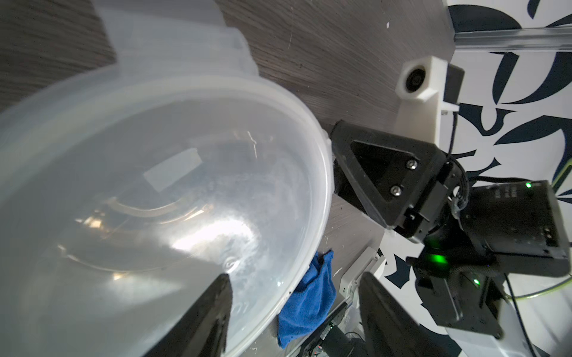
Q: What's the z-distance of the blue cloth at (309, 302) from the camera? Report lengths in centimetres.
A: Approx. 31.2 cm.
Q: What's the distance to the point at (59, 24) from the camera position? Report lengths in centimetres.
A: Approx. 9.0 cm.
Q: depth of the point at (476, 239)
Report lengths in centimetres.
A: Approx. 15.9 cm.
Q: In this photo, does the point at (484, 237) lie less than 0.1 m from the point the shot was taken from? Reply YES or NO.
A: NO.
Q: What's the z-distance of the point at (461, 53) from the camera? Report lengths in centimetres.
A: Approx. 54.6 cm.
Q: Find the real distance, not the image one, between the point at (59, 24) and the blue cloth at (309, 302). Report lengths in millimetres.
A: Approx. 363 mm.
